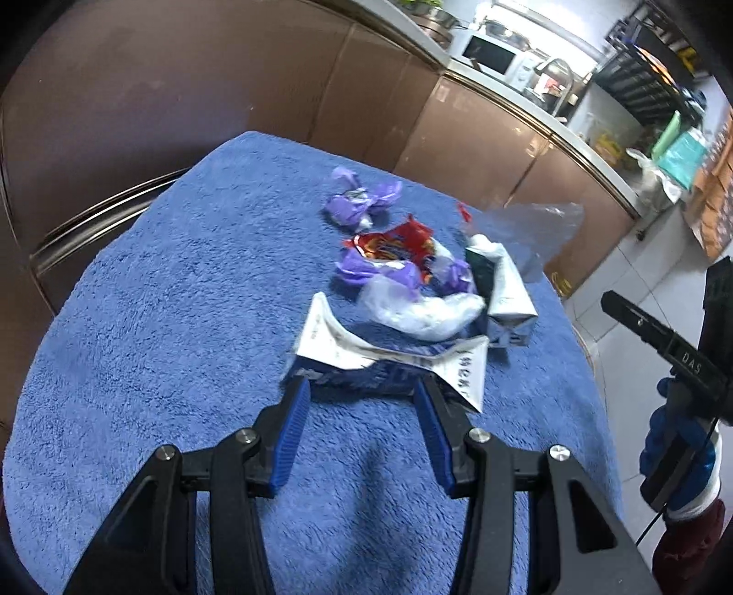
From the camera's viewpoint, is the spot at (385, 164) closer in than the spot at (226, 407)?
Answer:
no
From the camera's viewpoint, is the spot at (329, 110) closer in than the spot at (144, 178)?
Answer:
no
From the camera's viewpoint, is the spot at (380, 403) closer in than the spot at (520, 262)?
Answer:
yes
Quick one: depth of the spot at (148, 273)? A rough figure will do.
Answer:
The camera is separated from the spot at (148, 273) by 16 cm.
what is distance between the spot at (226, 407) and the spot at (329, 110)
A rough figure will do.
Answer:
The 3D distance between the spot at (226, 407) and the spot at (329, 110) comes to 61 cm.
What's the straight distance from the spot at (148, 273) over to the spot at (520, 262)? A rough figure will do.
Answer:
The actual distance between the spot at (148, 273) and the spot at (520, 262) is close to 37 cm.
